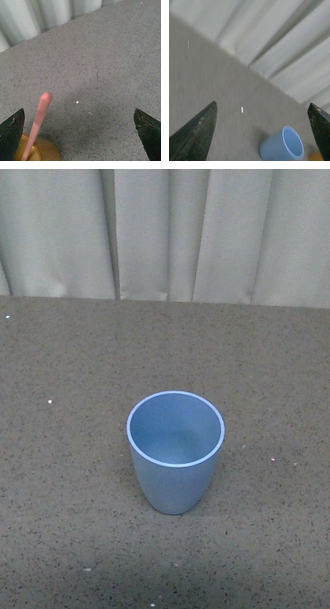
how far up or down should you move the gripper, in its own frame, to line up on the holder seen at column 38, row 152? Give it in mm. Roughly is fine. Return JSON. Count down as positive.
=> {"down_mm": 76}
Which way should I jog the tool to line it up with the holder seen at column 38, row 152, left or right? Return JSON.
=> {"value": "left"}
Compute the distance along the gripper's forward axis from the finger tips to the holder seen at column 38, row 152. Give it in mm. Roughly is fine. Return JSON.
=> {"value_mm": 16}
